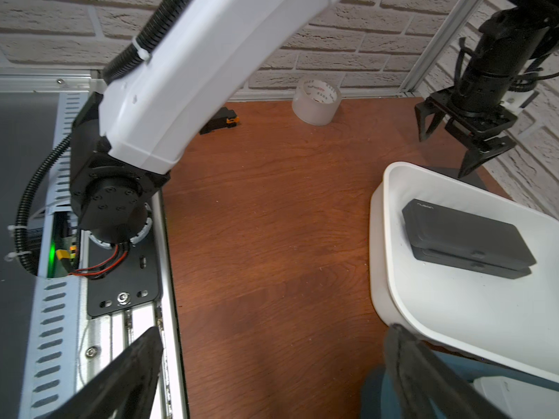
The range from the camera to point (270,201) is 15 inches.
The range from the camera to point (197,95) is 6 inches.
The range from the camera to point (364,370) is 11 inches.
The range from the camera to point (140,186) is 8 inches.
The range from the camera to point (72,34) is 14 inches.
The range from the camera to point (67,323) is 9 inches.
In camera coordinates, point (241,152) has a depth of 16 inches.
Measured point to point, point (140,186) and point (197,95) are 4 inches apart.
